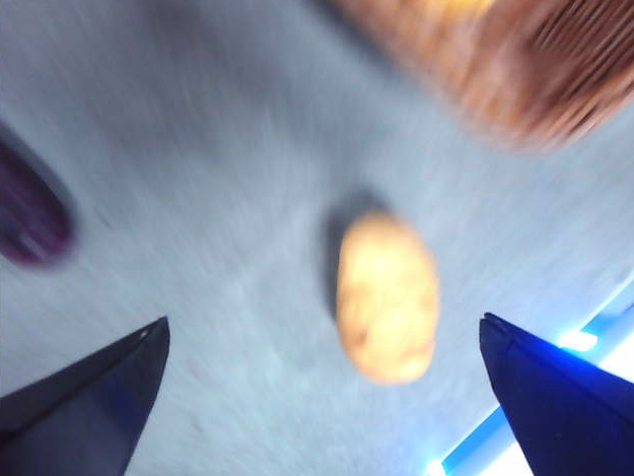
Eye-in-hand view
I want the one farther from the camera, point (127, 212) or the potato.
point (127, 212)
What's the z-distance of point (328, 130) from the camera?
0.296 metres
